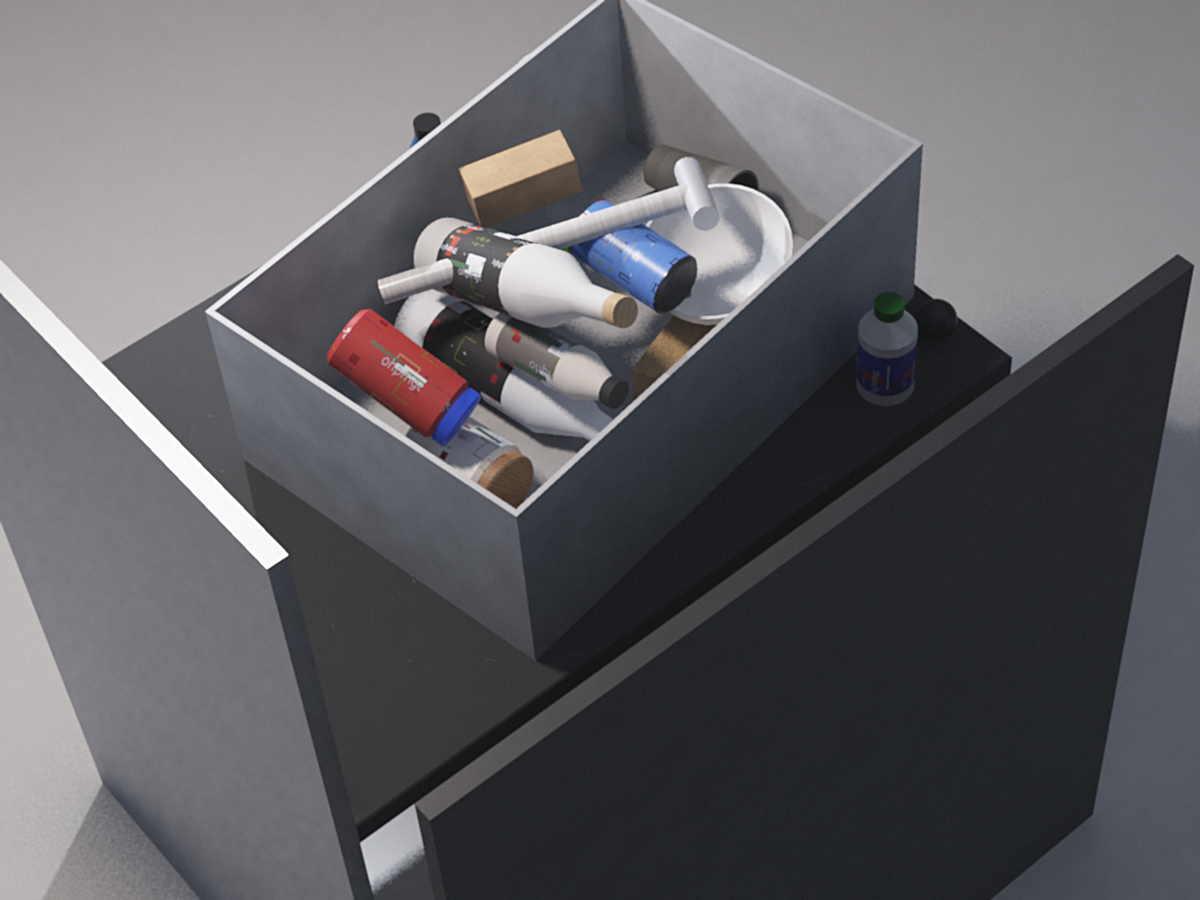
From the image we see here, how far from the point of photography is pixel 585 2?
13.059 ft

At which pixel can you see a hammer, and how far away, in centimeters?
[585, 228], 243.1 centimeters

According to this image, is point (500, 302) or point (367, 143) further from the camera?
point (367, 143)

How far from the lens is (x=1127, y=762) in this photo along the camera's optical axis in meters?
3.01

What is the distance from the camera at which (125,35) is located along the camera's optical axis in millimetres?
3991

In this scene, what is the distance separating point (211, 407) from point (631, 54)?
592 millimetres

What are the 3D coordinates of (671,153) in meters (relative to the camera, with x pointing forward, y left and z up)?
(2.635, -0.076, 0.317)

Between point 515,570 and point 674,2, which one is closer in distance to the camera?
point 515,570

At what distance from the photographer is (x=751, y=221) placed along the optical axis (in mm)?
2533

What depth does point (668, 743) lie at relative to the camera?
2.10 meters

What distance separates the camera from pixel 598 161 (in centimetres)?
275.1

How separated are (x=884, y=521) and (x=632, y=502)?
0.960 ft

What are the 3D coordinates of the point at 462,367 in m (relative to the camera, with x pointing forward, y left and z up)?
(2.497, 0.139, 0.084)

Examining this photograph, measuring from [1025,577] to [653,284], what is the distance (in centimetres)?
46.2

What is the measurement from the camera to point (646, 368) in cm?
247.7

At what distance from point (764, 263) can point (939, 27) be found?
58.80 inches

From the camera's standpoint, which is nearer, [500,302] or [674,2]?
[500,302]

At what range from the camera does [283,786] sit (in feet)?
7.40

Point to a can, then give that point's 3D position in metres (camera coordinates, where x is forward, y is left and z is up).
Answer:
[639, 263], at (2.421, -0.039, 0.183)
